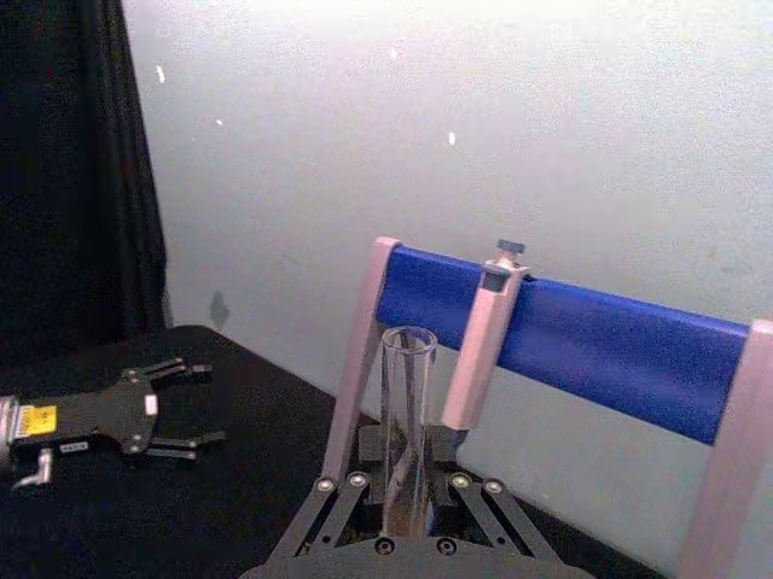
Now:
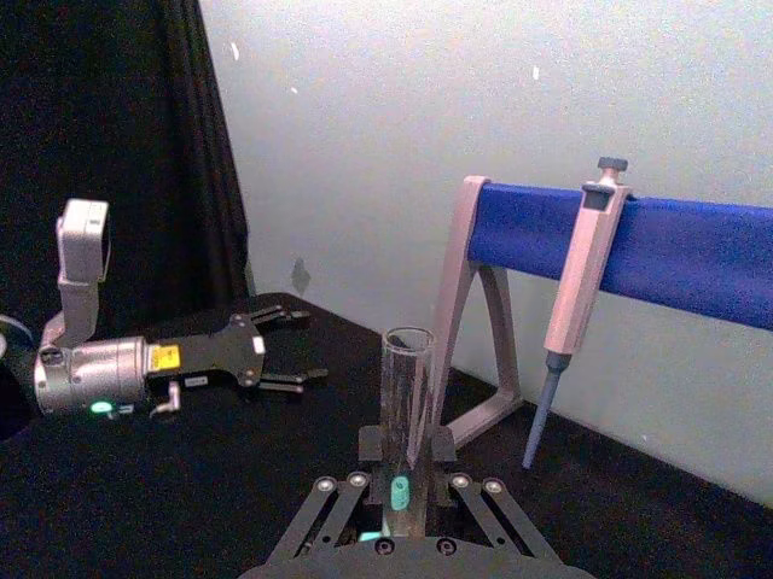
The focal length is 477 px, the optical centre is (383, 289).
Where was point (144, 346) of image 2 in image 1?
[14, 408]
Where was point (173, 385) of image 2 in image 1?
[44, 453]
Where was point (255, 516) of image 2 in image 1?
out of view
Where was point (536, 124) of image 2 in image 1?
[452, 187]
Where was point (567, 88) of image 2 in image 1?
[480, 156]
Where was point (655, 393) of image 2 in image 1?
[554, 455]
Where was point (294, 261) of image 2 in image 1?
[213, 294]
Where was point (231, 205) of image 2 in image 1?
[149, 232]
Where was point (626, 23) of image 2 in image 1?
[533, 104]
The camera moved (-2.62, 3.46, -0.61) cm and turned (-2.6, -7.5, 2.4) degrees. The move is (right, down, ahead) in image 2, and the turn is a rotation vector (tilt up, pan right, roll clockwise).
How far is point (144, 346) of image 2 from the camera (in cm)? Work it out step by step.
Same point in image 1: (14, 408)
Lens distortion: small
Corrected for the turn = (14, 408) rotated by (2.6, 7.5, -2.4) degrees = (112, 389)
Parallax in y = 389 - 346 = 43 px
Pixels from centre = 389 - 289 = 100 px
Depth = (focal length · move down - pixels from centre · move ahead) / parallax = (477 · 3.46 - 100 · (-0.61)) / 43 = (1650.42 - (-61)) / 43 = 1711.42 / 43 = 39.8 cm
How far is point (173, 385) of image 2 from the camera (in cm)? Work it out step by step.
Same point in image 1: (44, 453)
Lens distortion: small
Corrected for the turn = (44, 453) rotated by (2.6, 7.5, -2.4) degrees = (140, 429)
Parallax in y = 429 - 385 = 44 px
Pixels from centre = 429 - 289 = 140 px
Depth = (focal length · move down - pixels from centre · move ahead) / parallax = (477 · 3.46 - 140 · (-0.61)) / 44 = (1650.42 - (-85.4)) / 44 = 1735.82 / 44 = 39.5 cm
